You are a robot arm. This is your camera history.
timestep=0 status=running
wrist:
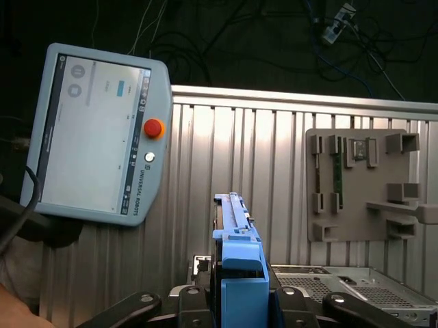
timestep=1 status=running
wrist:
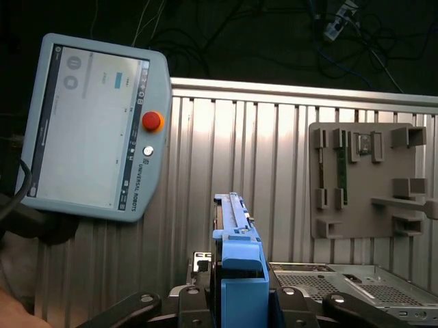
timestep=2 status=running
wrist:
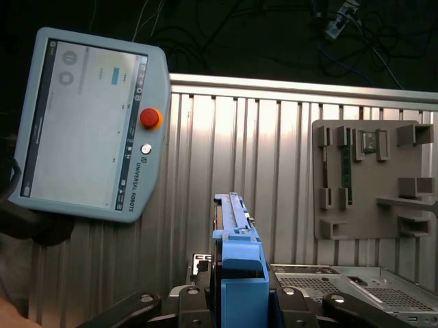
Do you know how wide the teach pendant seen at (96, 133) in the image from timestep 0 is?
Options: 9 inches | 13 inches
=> 9 inches
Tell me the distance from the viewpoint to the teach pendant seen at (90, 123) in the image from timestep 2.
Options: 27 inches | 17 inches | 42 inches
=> 17 inches
